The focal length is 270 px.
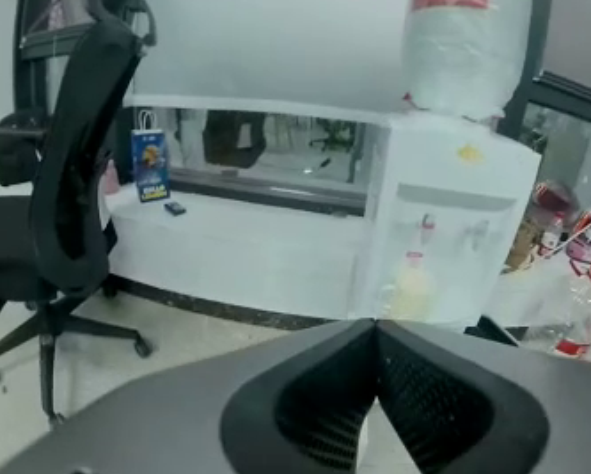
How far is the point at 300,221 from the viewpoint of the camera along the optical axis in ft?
3.42

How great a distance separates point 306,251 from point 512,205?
2.004ft

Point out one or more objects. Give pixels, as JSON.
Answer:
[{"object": "big clear upside-down water bottle", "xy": [462, 0]}, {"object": "tall white water dispenser", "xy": [441, 205]}]

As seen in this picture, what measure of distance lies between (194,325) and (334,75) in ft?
3.58

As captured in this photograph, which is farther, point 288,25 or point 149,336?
point 149,336

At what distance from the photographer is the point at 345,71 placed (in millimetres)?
866

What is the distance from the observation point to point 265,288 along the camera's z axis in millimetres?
977

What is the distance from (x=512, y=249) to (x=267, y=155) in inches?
42.53

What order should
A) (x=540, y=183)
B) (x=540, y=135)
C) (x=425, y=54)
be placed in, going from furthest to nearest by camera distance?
(x=540, y=183), (x=540, y=135), (x=425, y=54)

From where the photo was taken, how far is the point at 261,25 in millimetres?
847

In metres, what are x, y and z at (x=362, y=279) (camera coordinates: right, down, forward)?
(0.142, 0.095, 0.573)

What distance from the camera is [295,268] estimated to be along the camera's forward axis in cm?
91.0

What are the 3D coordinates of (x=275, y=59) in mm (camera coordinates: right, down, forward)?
(-107, -659, 902)

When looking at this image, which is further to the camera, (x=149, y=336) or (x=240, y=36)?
(x=149, y=336)

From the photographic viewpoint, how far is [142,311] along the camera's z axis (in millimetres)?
1108

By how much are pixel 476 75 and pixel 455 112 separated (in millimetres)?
79

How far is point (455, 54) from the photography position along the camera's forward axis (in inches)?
12.97

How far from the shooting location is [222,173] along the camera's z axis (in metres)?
1.30
